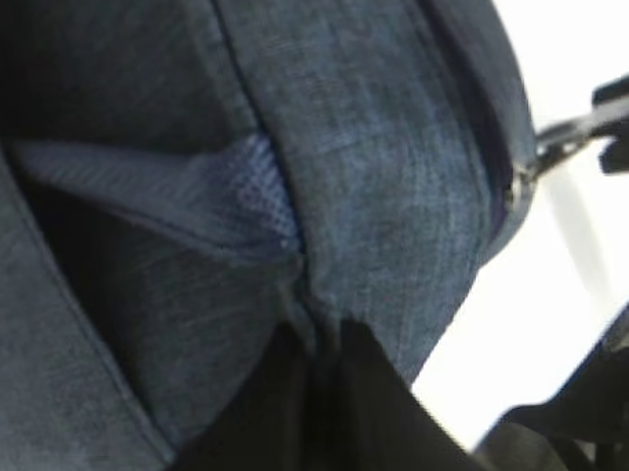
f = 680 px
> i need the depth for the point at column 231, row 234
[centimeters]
10.0 centimeters
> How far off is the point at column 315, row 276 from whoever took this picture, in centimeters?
10.4 centimeters
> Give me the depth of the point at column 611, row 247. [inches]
23.6 inches
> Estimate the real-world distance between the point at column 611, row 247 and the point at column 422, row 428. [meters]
0.572 meters
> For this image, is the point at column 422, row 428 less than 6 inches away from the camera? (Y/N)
Y
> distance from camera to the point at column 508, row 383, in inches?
19.2 inches
